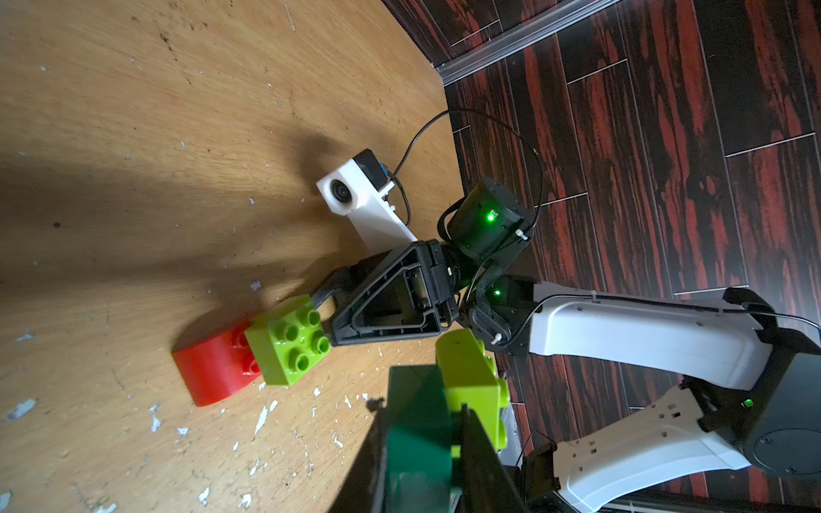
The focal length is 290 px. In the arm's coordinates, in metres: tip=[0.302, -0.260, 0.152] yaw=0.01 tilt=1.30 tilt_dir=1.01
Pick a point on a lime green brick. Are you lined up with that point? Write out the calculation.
Lime green brick: pixel (289, 343)
Where the gripper would land if it went straight down: (187, 422)
Offset right in the image ≈ 0.007 m
Offset up in the image ≈ 0.034 m
Image right, in the arm's axes = (cos(yaw), sin(yaw)) = (cos(0.01), sin(0.01)) = (1.000, 0.010)
Image up, in the arm's axes = (-sin(yaw), cos(yaw)) = (-0.010, 1.000)
Move = offset right · image right + offset up · image up = 0.007 · (1.000, 0.010) + 0.034 · (-0.010, 1.000) = (0.007, 0.034) m
Target = tip + move = (0.302, -0.260) + (0.007, 0.034) = (0.309, -0.226) m
Length of the move = √(0.007² + 0.034²) = 0.035 m
Lined up (within 0.02 m)? 0.035 ≥ 0.02, so no
